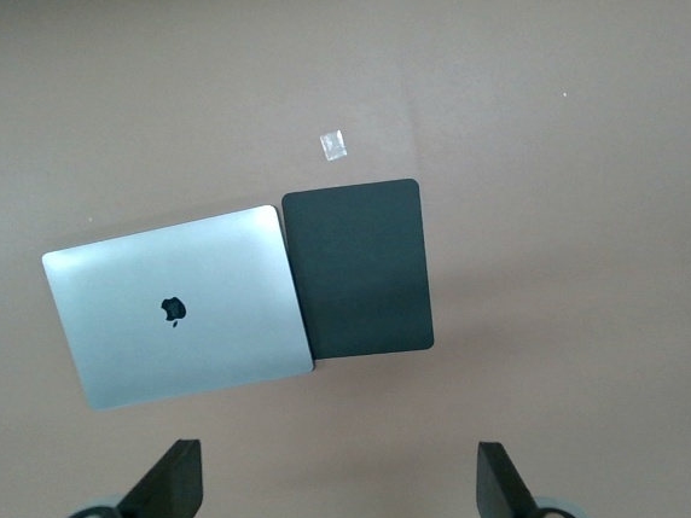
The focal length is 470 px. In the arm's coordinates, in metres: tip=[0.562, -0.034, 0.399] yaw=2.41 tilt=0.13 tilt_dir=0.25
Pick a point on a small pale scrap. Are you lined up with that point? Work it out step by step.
Small pale scrap: at (332, 143)
Going straight down, the gripper lands at: (385, 262)
Offset right in the picture ≈ -0.059 m
Offset up in the picture ≈ 0.139 m
Picture right, in the arm's axes = (cos(yaw), sin(yaw)) = (cos(2.41), sin(2.41)) = (-0.744, 0.668)
Picture up, in the arm's axes = (-sin(yaw), cos(yaw)) = (-0.668, -0.744)
Move = offset right · picture right + offset up · picture up = -0.059 · (-0.744, 0.668) + 0.139 · (-0.668, -0.744) = (-0.049, -0.143) m
Target = tip + move = (0.562, -0.034) + (-0.049, -0.143) = (0.513, -0.177) m
Length of the move = √((-0.049)² + (-0.143)²) = 0.151 m
Lined up (within 0.02 m)? 0.151 ≥ 0.02, so no
